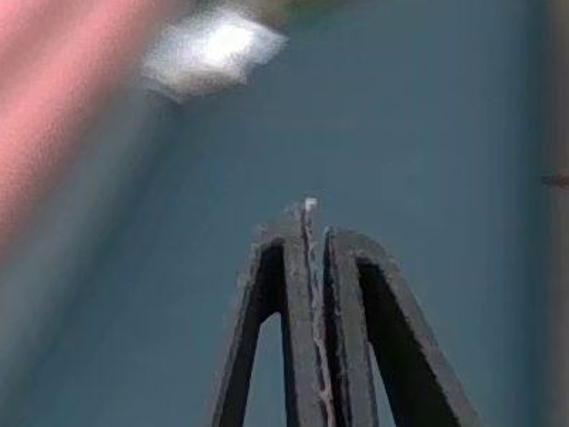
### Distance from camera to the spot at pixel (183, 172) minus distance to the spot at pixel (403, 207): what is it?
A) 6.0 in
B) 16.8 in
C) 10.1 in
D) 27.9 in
A

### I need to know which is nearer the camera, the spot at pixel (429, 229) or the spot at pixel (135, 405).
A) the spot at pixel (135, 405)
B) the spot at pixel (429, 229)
A

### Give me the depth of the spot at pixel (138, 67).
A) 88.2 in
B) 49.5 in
B

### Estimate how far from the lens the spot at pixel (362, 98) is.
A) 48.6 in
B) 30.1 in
A

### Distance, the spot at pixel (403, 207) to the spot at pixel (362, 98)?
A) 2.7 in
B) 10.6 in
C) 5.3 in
B

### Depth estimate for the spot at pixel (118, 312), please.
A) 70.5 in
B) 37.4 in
B

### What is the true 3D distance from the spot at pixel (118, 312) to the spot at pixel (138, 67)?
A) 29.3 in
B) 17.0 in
B

